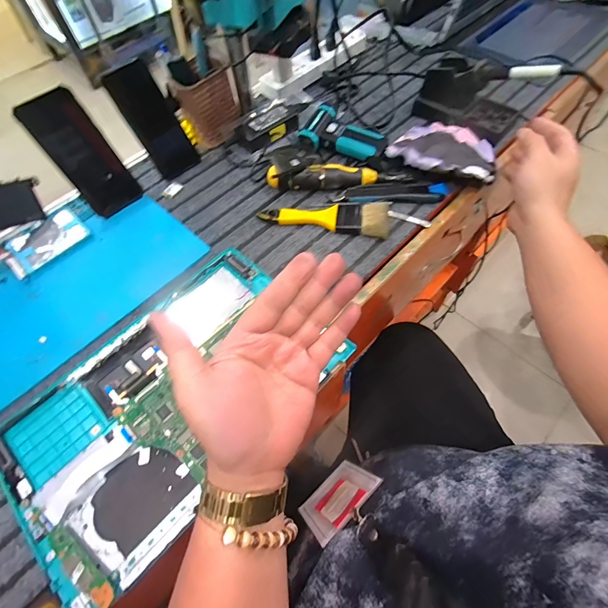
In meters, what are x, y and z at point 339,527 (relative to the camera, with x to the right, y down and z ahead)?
(0.037, 0.235, 0.362)

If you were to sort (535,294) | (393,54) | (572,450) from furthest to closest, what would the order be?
(393,54) > (535,294) > (572,450)

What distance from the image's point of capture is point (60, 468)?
362mm

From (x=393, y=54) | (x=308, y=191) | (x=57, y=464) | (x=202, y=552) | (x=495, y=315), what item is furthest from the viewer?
(x=495, y=315)

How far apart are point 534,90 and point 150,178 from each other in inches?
28.60

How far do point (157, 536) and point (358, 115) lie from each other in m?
0.69

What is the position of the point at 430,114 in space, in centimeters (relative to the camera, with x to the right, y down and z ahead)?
(22.6, -33.9, 61.4)

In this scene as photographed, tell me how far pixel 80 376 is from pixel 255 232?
0.950ft

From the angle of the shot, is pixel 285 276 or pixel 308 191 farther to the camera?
pixel 308 191

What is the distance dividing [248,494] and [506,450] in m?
0.25

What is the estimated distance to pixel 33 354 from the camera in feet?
1.40

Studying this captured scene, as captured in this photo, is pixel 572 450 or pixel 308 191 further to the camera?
pixel 308 191

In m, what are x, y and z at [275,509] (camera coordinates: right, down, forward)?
(-0.021, 0.151, 0.251)

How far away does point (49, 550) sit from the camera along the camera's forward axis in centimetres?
32.3

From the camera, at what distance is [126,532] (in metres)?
0.33

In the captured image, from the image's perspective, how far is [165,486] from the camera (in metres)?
0.35

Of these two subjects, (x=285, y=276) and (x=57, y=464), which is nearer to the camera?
(x=285, y=276)

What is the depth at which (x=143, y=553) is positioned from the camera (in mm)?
322

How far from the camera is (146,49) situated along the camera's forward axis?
204.7cm

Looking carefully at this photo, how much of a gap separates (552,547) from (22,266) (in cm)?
65.5

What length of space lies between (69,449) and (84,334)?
14.5 cm

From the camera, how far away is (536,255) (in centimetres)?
40.7

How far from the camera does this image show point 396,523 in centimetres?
32.9
